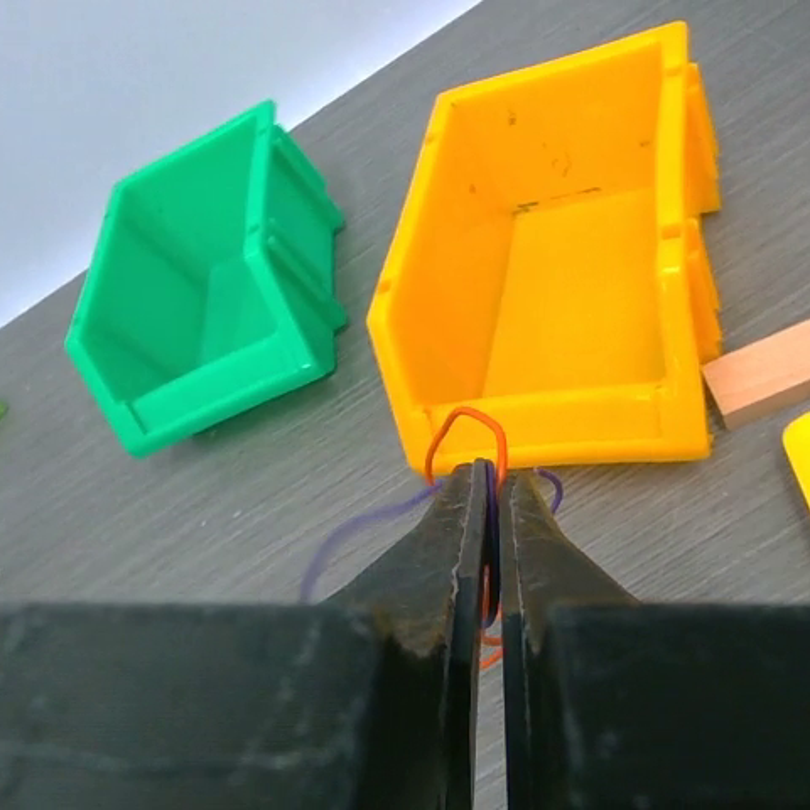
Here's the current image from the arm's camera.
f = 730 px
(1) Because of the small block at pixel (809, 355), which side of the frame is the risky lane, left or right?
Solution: right
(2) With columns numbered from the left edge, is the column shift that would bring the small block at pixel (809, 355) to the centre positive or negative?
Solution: negative
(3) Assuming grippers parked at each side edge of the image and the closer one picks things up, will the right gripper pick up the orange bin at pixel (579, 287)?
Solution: yes
